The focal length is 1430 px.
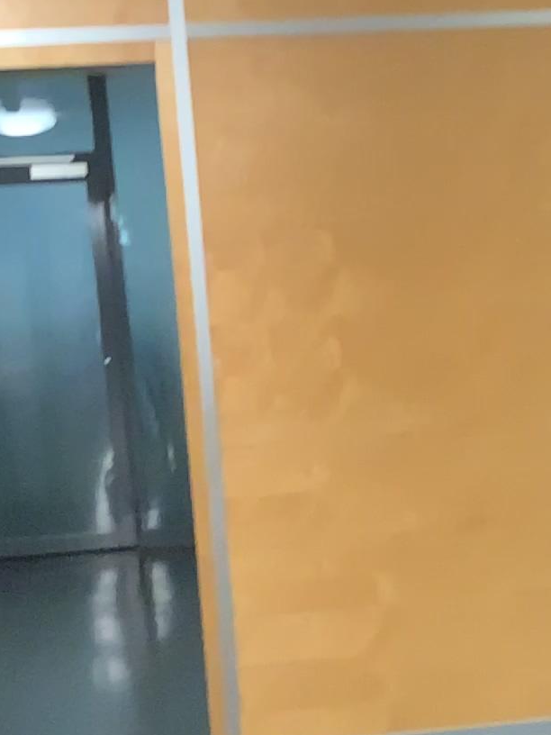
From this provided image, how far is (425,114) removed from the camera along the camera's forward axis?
4.02 m

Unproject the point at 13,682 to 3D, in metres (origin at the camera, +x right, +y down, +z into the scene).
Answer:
(-0.90, 1.08, 4.87)

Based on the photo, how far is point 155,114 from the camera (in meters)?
3.98

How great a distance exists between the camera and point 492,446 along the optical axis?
4110 mm

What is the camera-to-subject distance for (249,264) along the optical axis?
4000 mm

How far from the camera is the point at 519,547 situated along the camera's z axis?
414 cm

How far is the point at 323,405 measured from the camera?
4053mm

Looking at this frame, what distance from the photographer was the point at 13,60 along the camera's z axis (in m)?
3.87

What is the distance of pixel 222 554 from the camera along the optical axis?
4.05 meters

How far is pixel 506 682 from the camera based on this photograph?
4.16m
